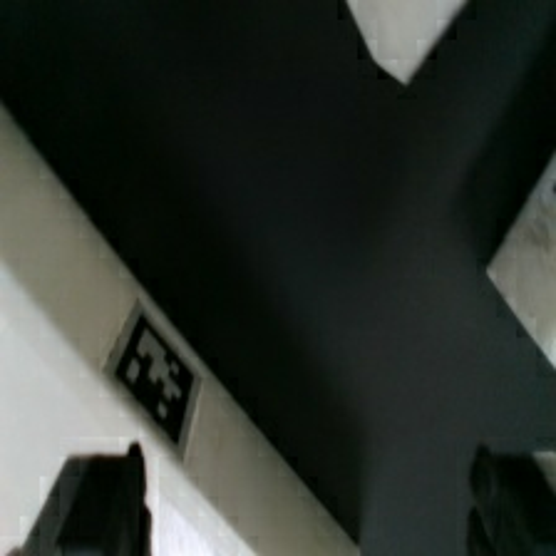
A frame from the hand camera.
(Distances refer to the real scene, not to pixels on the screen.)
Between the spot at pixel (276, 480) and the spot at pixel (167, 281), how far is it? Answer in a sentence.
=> The estimated distance from the spot at pixel (276, 480) to the spot at pixel (167, 281) is 0.050 metres.
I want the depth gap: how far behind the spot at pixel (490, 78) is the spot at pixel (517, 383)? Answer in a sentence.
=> The difference in camera distance, the spot at pixel (517, 383) minus the spot at pixel (490, 78), is 0.021 metres.
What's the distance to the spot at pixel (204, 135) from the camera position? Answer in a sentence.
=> The camera is separated from the spot at pixel (204, 135) by 0.114 metres.
